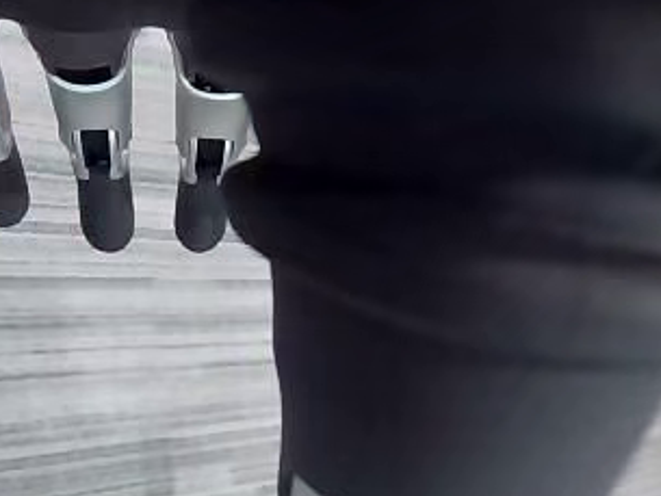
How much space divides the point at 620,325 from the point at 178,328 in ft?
2.12

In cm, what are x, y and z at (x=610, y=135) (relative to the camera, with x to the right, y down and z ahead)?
(1.9, -0.7, 5.0)

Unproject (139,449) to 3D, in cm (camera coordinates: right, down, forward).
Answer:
(-18.9, 19.9, 61.1)

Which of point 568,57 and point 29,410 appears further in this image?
point 29,410

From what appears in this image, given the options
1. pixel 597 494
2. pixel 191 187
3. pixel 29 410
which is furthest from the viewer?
pixel 29 410

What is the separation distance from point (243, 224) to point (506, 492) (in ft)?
0.12

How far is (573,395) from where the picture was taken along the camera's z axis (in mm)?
58

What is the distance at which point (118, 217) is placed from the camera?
186 millimetres

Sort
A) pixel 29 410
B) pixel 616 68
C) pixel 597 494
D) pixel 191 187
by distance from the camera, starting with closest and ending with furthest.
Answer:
pixel 616 68 → pixel 597 494 → pixel 191 187 → pixel 29 410

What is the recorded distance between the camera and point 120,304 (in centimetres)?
63.2

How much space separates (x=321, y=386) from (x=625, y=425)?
28 mm

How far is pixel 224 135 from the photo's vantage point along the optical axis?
0.14 m

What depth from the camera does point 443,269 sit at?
0.06 meters

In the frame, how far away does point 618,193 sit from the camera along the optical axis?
52 mm

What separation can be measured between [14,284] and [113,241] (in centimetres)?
44.0

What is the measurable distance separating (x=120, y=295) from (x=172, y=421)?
140 mm

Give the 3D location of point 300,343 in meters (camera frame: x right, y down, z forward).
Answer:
(-0.003, 0.010, 0.068)

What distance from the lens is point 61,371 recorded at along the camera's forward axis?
578 millimetres

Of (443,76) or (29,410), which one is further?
(29,410)

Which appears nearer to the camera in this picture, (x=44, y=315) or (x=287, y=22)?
(x=287, y=22)

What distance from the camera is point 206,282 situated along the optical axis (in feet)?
2.31

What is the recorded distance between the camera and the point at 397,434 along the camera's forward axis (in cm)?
6.2
